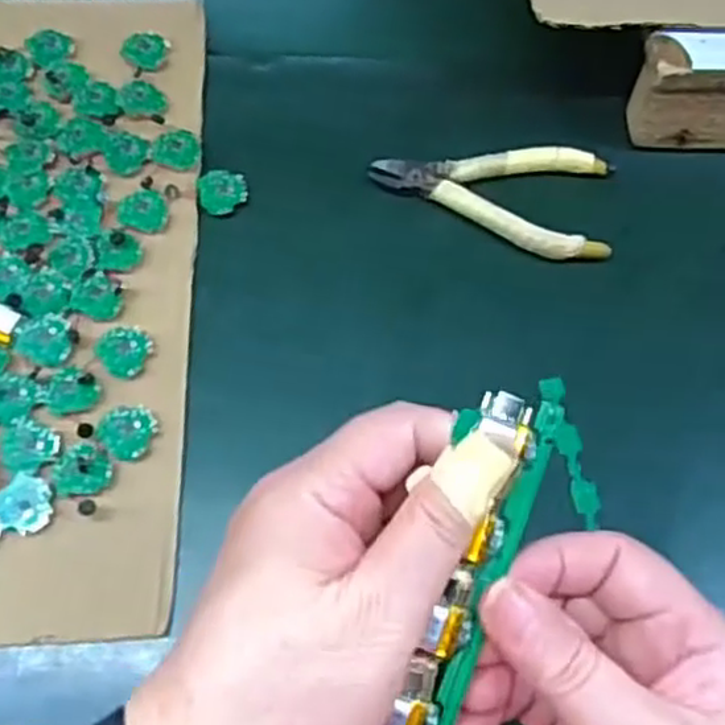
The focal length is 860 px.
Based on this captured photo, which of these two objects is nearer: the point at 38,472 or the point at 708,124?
the point at 38,472

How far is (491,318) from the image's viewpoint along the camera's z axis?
1.385 feet

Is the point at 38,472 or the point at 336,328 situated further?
the point at 336,328

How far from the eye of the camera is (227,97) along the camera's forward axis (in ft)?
1.54

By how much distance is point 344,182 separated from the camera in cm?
45.0

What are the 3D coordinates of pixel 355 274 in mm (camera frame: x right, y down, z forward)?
(-3, -46, 437)

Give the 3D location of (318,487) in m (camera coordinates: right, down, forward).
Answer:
(-0.012, 0.035, 0.242)

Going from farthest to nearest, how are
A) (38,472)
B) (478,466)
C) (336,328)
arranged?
(336,328)
(38,472)
(478,466)

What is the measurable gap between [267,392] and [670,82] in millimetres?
250

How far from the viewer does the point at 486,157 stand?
1.463 ft

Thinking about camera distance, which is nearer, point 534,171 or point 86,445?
point 86,445

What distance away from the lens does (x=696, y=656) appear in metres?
0.24

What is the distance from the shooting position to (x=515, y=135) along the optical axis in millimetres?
453

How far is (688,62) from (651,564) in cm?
26.3

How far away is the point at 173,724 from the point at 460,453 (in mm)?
102

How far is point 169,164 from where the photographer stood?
0.45 metres

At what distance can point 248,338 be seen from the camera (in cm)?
42.2

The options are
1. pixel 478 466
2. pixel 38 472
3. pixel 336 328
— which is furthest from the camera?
pixel 336 328

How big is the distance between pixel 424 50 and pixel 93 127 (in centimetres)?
19.1

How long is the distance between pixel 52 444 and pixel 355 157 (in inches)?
8.14

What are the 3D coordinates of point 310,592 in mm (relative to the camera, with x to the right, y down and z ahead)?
(-13, 60, 228)

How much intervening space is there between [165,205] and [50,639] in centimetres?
20.9

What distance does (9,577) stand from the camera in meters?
0.38
